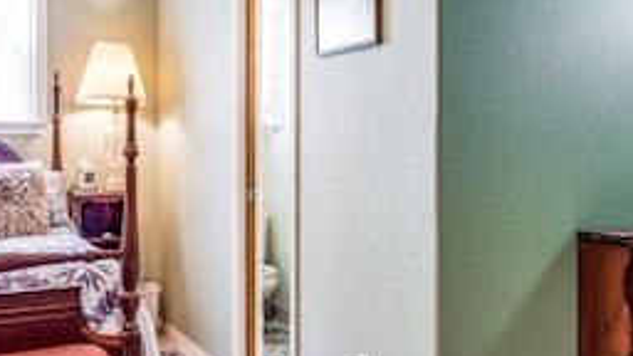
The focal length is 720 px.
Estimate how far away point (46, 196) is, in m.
3.779
